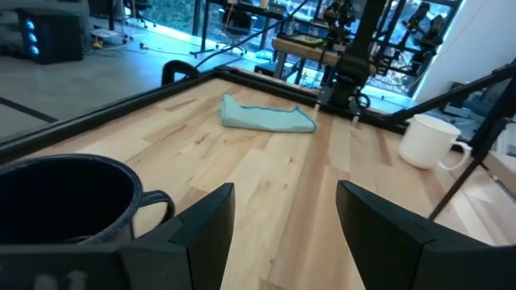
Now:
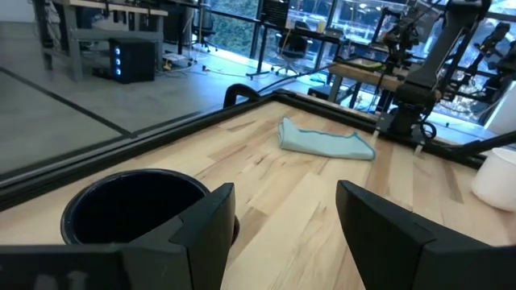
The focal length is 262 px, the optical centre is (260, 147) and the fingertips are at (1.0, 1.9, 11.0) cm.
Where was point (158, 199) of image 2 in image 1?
[78, 187]
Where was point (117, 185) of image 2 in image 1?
[21, 175]
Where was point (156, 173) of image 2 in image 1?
[72, 159]
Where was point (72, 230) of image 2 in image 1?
out of view
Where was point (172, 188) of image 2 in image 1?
[94, 175]
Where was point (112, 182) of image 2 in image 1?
[14, 171]
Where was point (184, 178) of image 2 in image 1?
[110, 163]
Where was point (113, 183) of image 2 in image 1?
[15, 172]
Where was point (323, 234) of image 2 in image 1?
[266, 207]
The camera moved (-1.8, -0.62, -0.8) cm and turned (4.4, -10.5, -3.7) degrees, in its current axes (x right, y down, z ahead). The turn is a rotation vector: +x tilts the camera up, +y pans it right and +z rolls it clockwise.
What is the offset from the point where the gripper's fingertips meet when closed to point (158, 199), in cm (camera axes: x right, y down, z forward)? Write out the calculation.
Match in image 1: (78, 187)
Lens distortion: small, but the parallax is too slight for a reliable depth
Depth ~ 24.1 cm
Right of the camera = (x - centre x) * depth / focal length = (158 - 260) * 24.1 / 262 = -9.4 cm
Down from the camera = (y - centre y) * depth / focal length = (199 - 147) * 24.1 / 262 = 4.8 cm
Offset = (right, down, depth) - fingertips = (-9.4, 4.8, 24.1) - (1.0, 1.9, 11.0) = (-10.4, 2.9, 13.1) cm
Is that point where the fingertips would close? no
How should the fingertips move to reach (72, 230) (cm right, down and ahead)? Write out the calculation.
Match in image 1: out of view, so can't triangulate
Depth ~ 16.5 cm
Right of the camera ~ -12.0 cm
Down from the camera ~ 5.3 cm
Offset = (right, down, depth) - fingertips = (-12.0, 5.3, 16.5) - (1.0, 1.9, 11.0) = (-13.0, 3.4, 5.5) cm
Is that point where the fingertips would close? no
